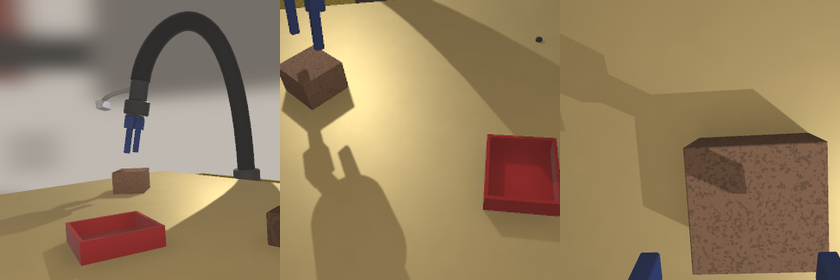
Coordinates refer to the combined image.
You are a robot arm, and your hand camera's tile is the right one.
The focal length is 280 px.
### How much approach distance remains between the fingertips and the box at (757, 203)?
A: 0.548 m
B: 0.116 m
C: 0.252 m
D: 0.053 m
D

### can u tell if the box at (757, 203) is left or right of gripper
A: left
B: right
B

